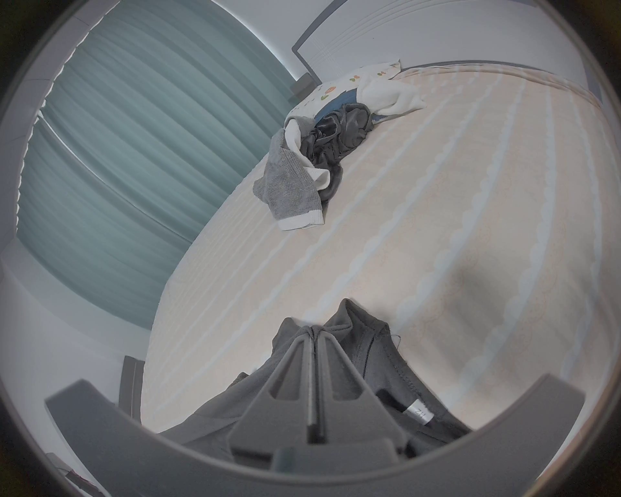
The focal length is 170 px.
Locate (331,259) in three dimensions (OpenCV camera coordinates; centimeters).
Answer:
(2.8, 1.5, 22.0)

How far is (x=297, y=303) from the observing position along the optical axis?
0.710 ft

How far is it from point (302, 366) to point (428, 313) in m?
0.121

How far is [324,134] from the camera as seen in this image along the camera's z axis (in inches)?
12.79

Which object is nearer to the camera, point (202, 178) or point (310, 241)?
point (310, 241)

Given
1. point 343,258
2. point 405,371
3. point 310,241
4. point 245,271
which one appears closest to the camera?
point 405,371

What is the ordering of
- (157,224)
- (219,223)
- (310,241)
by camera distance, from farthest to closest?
(157,224) → (219,223) → (310,241)

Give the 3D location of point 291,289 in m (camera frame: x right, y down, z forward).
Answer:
(-0.026, 0.058, 0.236)

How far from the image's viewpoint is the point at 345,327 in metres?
0.146

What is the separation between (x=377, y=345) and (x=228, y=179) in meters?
1.553

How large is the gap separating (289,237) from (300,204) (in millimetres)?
65

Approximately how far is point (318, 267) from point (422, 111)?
0.403 m

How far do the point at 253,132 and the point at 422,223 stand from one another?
152.8 cm

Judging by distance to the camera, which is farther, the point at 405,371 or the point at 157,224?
the point at 157,224

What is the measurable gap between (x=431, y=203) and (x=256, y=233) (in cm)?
36.9

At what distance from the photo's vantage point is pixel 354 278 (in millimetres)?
186

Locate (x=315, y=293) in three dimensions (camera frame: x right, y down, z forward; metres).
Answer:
(0.007, 0.056, 0.206)

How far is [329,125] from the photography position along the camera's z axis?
0.304 metres

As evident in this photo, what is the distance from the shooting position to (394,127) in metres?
0.293

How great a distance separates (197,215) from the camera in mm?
1324

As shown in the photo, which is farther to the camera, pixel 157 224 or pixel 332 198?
pixel 157 224

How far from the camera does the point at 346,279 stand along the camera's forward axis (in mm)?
191

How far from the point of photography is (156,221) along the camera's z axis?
3.865 ft
